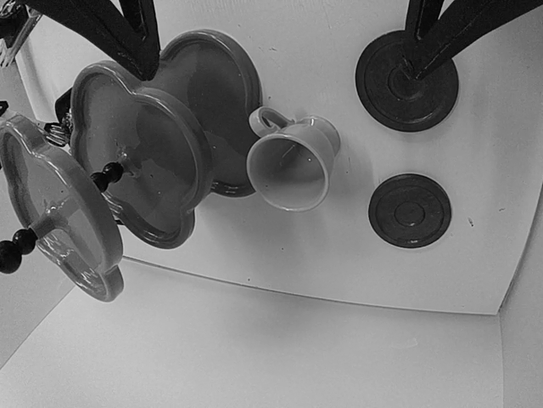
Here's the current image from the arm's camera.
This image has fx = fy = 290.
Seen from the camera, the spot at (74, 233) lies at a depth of 8.8 inches.
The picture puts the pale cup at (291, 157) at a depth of 13.2 inches.
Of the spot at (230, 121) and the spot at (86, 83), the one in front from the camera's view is the spot at (86, 83).
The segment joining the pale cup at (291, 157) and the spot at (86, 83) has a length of 10.2 inches.
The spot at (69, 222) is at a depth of 8.5 inches.
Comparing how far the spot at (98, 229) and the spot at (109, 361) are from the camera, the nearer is the spot at (98, 229).
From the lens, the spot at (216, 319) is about 22.1 inches away.
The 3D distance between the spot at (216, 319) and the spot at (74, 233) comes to 15.8 inches.
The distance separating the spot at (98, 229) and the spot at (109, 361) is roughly 20.7 inches.
